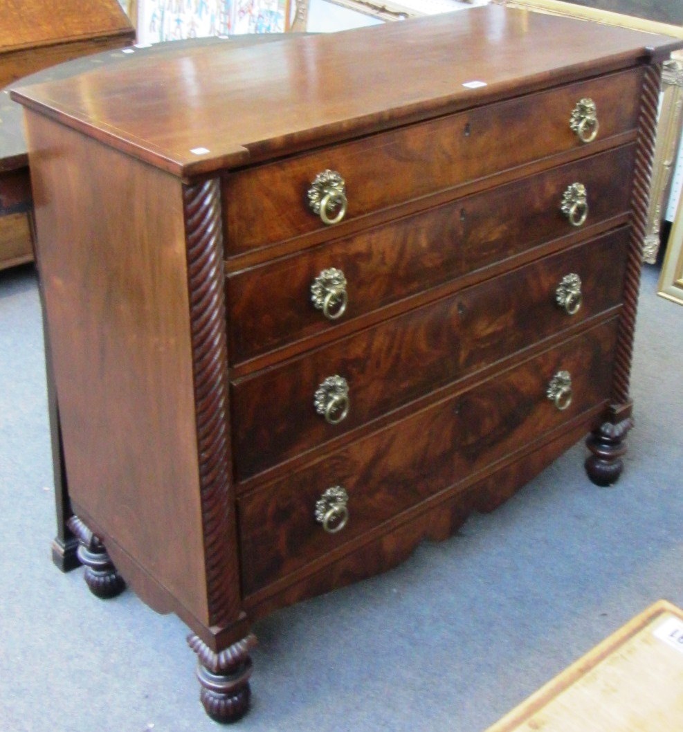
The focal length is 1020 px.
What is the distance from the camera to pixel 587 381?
2.24m

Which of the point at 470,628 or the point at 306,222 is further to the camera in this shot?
the point at 470,628

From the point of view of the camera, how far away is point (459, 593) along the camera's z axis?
2.10m

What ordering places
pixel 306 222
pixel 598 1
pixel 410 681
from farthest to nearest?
pixel 598 1, pixel 410 681, pixel 306 222

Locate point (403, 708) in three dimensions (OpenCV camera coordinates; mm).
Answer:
(110, 615, 1823)

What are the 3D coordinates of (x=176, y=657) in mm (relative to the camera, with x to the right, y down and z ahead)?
(-315, 556, 1940)

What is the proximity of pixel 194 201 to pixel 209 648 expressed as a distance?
2.54 ft

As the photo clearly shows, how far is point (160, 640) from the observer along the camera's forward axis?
6.50 ft

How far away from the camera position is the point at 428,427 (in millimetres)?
1903

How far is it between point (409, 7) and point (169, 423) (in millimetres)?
2333

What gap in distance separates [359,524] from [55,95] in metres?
0.90

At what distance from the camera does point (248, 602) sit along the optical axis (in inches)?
67.6

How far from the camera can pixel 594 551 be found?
2.22m

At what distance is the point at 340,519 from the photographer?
1799 mm

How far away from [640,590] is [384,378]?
77 cm

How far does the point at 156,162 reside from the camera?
4.44 feet

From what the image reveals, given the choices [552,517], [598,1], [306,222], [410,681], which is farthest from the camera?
[598,1]

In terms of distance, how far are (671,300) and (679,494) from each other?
41.2 inches

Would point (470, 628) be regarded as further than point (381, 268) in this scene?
Yes

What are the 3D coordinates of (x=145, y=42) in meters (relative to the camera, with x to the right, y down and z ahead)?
(-0.90, -1.49, 4.68)

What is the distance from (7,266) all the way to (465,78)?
2.11 m

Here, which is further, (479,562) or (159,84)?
(479,562)

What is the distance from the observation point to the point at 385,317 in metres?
1.72
